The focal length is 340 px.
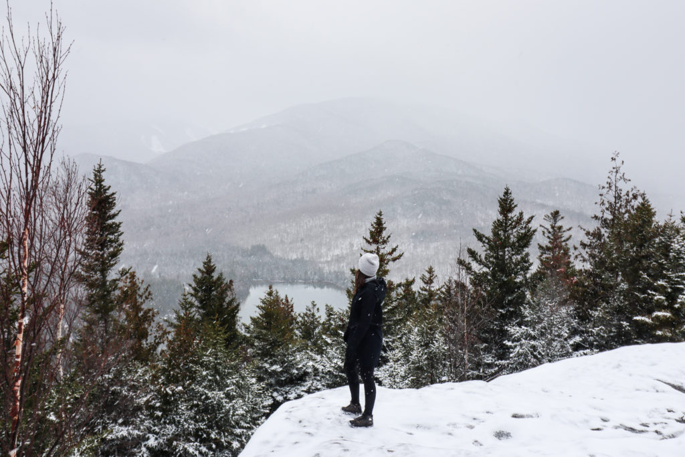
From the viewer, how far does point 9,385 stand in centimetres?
341

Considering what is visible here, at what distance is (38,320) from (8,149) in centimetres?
181

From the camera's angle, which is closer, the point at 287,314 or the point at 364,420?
the point at 364,420

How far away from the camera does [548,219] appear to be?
34.7 m

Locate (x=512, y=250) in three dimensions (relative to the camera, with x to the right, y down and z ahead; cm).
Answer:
(910, 118, 1808)

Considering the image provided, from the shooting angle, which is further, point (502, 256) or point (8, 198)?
point (502, 256)

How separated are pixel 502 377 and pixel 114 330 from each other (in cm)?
1693

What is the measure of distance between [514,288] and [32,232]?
1941 cm

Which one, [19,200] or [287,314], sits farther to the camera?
[287,314]

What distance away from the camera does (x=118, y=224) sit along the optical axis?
1808 centimetres

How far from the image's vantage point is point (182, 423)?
48.0 ft

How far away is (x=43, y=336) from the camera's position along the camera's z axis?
13.1ft

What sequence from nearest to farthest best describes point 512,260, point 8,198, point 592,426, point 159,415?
point 8,198 < point 592,426 < point 159,415 < point 512,260

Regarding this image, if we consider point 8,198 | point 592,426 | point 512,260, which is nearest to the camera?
point 8,198

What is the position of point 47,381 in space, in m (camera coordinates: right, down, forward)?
(-3.69, 1.91, 4.22)

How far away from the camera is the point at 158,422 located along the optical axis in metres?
15.1

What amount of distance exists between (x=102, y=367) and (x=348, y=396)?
4200 mm

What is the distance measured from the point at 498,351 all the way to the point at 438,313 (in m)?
3.73

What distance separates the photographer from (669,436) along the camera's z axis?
492 cm

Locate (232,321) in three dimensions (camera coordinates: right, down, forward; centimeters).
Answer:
(-852, 720, 2617)

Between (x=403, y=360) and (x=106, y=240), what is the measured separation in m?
17.7

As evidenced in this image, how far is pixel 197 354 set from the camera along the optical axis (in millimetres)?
15438

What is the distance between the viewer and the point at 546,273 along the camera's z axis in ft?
68.9
